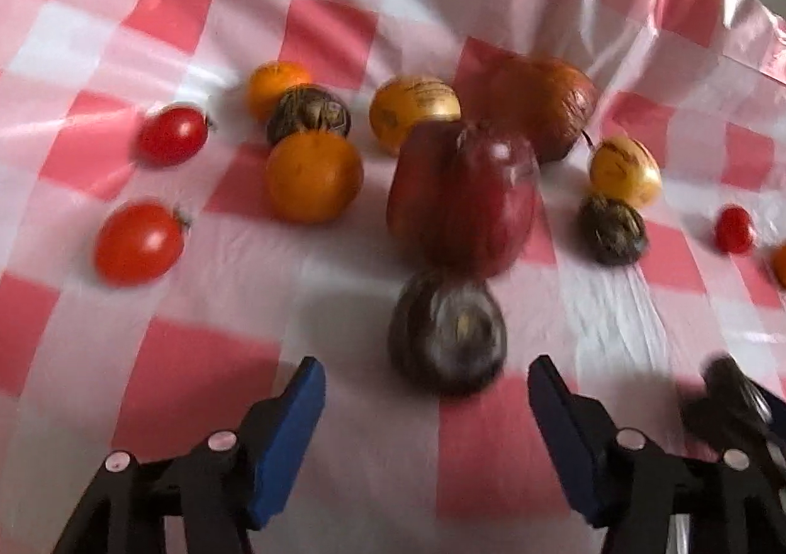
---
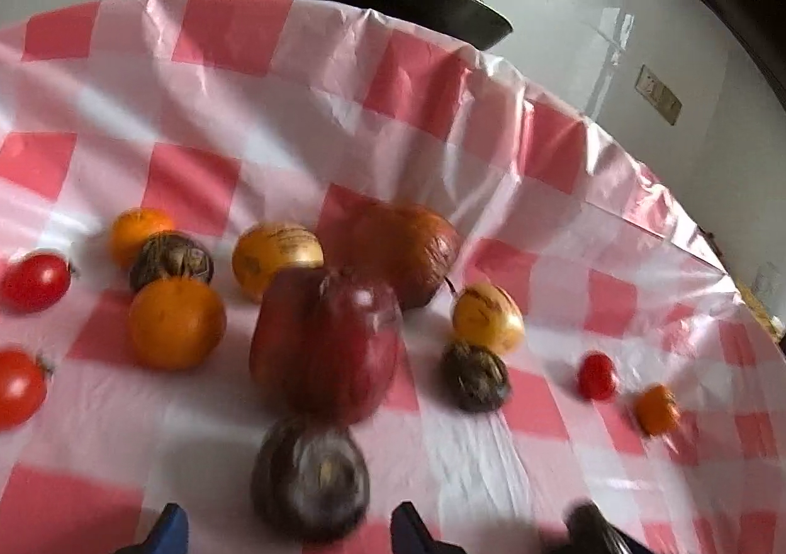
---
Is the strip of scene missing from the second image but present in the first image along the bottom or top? Bottom.
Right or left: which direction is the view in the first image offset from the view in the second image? Left.
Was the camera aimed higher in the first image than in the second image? No.
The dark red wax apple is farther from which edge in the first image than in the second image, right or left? Left.
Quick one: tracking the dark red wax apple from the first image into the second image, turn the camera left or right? Left.
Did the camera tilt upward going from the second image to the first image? No.
